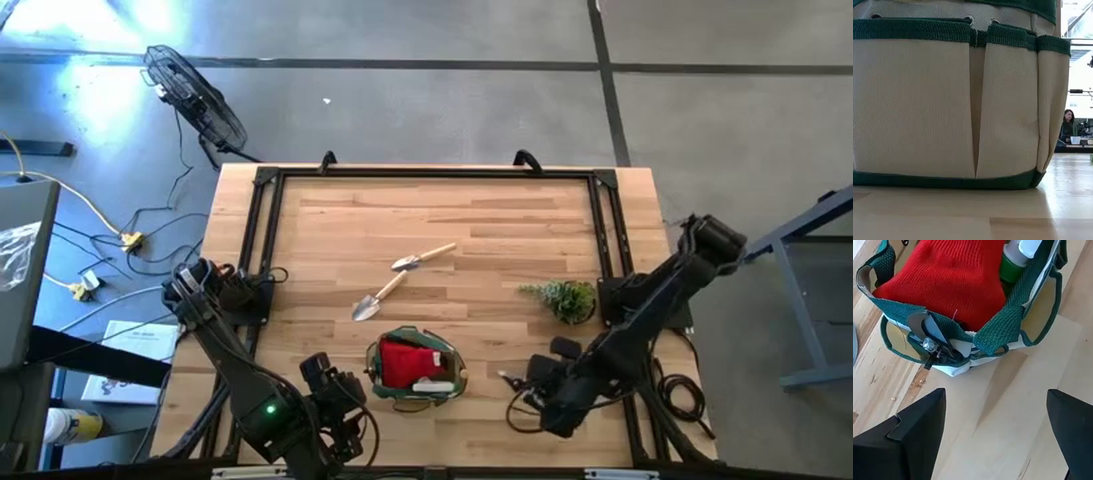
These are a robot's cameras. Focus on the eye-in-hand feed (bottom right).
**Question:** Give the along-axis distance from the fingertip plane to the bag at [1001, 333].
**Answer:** about 1.3 inches

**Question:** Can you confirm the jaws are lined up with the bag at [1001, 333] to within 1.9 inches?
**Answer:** yes

